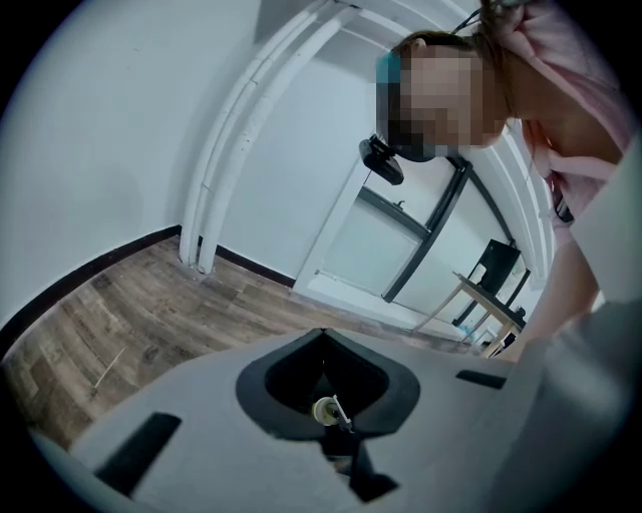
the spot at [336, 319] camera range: 105 cm
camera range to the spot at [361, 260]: 140 cm
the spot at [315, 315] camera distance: 99 cm
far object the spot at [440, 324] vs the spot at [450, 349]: the spot at [440, 324]
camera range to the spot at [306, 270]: 105 cm
